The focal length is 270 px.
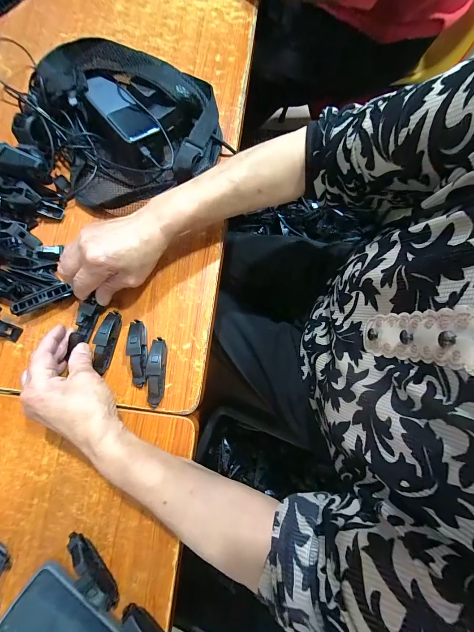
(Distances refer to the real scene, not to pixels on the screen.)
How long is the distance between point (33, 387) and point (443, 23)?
3.199 feet

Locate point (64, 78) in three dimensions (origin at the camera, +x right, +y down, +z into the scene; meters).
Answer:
(-0.235, -0.324, 0.363)

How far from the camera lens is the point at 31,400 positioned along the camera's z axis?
0.841 ft

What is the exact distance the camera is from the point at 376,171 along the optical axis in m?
0.256

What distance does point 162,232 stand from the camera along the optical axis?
297 mm

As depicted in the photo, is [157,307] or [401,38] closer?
[157,307]

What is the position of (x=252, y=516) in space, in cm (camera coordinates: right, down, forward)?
(1.5, 19.2, 25.5)

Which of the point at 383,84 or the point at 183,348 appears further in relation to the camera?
the point at 383,84

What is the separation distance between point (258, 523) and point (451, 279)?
0.264 metres

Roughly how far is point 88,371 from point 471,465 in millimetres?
331

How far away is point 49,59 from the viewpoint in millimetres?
390

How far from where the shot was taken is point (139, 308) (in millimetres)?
350

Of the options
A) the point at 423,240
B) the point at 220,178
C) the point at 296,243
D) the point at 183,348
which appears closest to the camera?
the point at 423,240

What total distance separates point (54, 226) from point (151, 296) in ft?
0.596

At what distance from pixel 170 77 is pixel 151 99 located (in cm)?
4.2

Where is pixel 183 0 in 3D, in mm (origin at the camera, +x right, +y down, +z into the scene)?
(-96, -561, 474)

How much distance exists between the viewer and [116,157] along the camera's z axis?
398 mm

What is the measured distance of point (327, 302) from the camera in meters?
0.378

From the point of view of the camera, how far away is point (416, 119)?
0.210 m

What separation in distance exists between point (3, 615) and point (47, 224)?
0.460m

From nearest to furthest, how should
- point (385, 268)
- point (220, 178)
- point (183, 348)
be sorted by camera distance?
point (385, 268) → point (220, 178) → point (183, 348)

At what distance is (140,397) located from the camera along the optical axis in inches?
12.83

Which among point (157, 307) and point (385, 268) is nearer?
point (385, 268)
